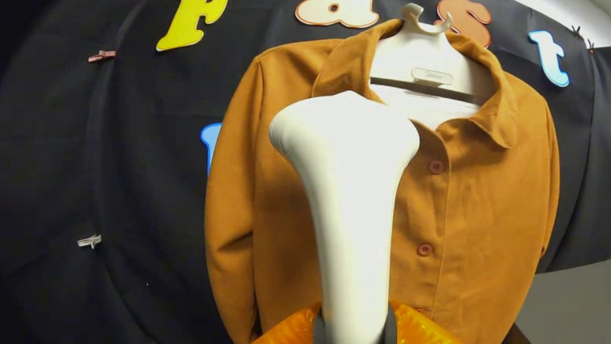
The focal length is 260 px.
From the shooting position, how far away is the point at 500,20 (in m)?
0.544

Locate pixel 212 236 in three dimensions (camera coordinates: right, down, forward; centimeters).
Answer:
(-10.2, 7.5, 25.8)

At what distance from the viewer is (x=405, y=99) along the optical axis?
24.4cm

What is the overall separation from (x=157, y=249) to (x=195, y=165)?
1.170 feet

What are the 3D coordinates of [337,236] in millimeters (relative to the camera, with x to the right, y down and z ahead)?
(13, 32, 109)

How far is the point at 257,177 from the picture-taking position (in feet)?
0.857

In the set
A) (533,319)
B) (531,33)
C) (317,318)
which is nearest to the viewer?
(317,318)

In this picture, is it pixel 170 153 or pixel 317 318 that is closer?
pixel 317 318

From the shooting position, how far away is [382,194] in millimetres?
114

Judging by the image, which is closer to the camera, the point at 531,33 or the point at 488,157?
the point at 488,157

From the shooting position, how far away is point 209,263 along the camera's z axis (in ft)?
0.872

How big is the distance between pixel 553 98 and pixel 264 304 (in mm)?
1070

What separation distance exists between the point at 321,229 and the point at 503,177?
244 millimetres

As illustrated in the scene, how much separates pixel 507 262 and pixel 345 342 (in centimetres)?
26.2

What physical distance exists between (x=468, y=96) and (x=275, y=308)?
35.5cm

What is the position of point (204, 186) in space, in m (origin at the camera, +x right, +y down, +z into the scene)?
(-0.283, 0.040, 0.680)

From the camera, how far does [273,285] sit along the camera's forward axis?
0.847ft

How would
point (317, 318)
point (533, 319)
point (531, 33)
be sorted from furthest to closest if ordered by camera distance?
point (531, 33)
point (533, 319)
point (317, 318)

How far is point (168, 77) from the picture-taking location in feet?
2.157

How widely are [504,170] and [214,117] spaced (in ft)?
2.162

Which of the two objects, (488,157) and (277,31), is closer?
(488,157)

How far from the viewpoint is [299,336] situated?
0.301ft

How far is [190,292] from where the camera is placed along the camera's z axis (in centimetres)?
72.9
